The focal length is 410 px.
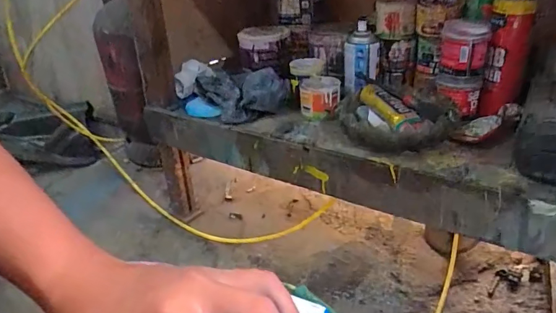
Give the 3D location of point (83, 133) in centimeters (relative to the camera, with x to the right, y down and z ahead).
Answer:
(-58.1, -6.9, 126.7)

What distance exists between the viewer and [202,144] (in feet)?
2.582

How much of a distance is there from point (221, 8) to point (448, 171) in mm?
704

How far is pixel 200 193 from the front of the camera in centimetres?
109.8

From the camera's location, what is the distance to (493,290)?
2.445 ft

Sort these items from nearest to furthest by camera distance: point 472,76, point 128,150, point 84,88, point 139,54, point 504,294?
point 472,76
point 504,294
point 139,54
point 128,150
point 84,88

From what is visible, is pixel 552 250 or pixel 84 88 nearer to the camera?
pixel 552 250

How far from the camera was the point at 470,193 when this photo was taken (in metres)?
0.523

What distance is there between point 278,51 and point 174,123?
246 millimetres

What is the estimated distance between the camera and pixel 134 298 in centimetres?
25.2

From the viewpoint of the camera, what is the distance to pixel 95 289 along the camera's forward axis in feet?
0.879

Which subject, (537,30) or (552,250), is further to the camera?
(537,30)

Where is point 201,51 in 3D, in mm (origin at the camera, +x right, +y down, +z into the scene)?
(-184, -255, 996)

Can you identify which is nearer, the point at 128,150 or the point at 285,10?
the point at 285,10

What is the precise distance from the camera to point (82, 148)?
1.271 metres

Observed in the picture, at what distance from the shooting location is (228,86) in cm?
80.0

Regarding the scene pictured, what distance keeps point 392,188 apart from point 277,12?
1.648ft

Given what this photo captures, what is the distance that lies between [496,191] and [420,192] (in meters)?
0.097

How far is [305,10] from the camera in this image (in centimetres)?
85.4

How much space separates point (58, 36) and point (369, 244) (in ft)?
4.474

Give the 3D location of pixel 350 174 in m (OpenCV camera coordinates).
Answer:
(0.111, 0.028, 0.625)

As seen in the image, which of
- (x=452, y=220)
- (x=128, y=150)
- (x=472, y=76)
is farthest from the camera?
(x=128, y=150)

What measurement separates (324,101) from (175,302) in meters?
0.517
